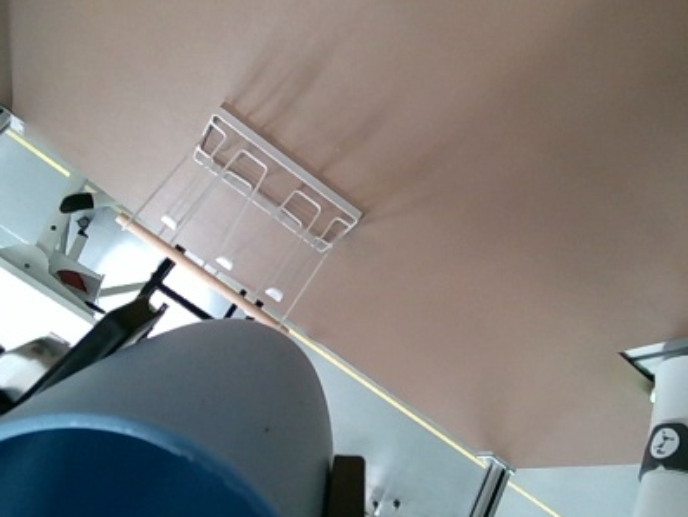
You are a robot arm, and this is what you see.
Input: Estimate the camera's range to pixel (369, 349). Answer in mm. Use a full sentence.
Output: Pixel (369, 349) is at a depth of 1253 mm.
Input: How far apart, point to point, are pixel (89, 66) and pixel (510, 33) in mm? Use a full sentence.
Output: The estimated distance from pixel (510, 33) to pixel (89, 66) is 628 mm.
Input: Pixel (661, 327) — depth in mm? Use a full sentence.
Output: The depth of pixel (661, 327) is 772 mm.
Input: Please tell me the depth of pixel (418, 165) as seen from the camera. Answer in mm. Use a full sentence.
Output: Along the camera's viewing axis, pixel (418, 165) is 757 mm out.
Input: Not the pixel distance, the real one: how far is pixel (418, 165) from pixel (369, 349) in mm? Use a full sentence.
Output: The distance of pixel (418, 165) from pixel (369, 349) is about 568 mm.
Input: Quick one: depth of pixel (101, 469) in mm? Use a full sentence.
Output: In camera coordinates, pixel (101, 469) has a depth of 179 mm.
